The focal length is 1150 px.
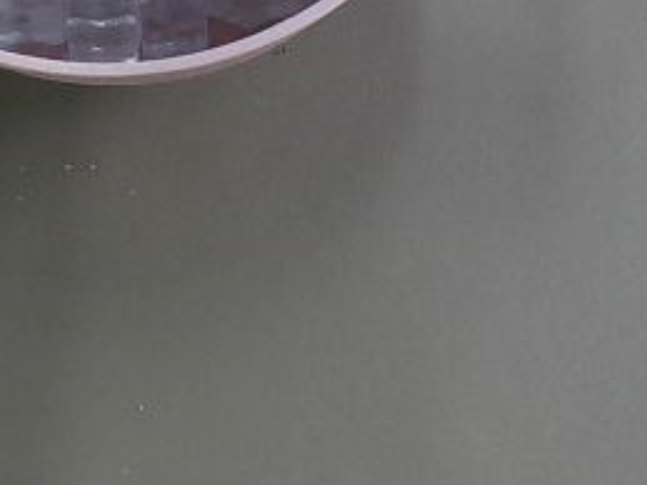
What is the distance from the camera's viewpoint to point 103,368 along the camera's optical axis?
36.4 cm

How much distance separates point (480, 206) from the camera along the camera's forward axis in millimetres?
382

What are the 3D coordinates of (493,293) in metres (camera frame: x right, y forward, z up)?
(0.055, 0.379, -0.017)

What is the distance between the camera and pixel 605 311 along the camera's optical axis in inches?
15.04

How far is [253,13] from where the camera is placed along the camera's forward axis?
1.054ft

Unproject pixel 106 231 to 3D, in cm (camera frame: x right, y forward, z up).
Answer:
(-7.0, 36.9, 0.4)

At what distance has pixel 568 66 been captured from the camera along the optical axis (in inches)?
15.39

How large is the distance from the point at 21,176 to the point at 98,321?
0.053m

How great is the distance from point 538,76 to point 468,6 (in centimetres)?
3.3

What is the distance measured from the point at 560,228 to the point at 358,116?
0.076 metres

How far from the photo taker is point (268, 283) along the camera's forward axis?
0.372 meters

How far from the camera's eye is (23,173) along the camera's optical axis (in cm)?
36.9

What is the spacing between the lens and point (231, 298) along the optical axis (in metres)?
0.370

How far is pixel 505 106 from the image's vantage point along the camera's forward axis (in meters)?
0.387

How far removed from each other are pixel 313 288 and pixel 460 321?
4.9 centimetres

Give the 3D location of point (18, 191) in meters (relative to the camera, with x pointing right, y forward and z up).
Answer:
(-0.098, 0.368, 0.016)

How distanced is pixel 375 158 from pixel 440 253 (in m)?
0.038

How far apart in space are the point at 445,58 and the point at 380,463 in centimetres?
13.5
